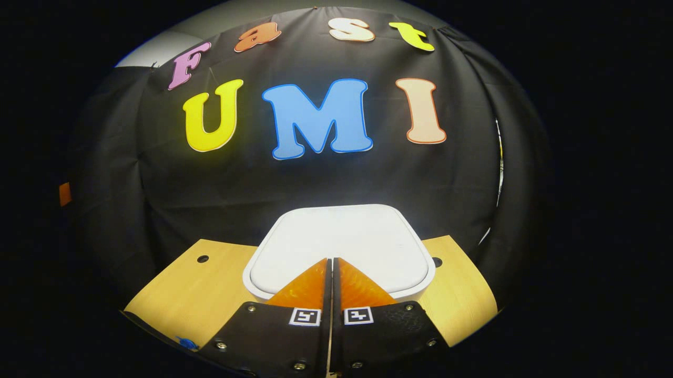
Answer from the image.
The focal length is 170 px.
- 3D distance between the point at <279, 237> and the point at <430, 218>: 59.1 cm
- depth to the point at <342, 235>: 21.9 cm
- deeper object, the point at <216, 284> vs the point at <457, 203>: The point at <457, 203>
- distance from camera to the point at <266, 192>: 52.7 cm
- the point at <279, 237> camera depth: 21.8 cm
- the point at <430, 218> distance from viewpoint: 58.1 cm
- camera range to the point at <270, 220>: 56.0 cm
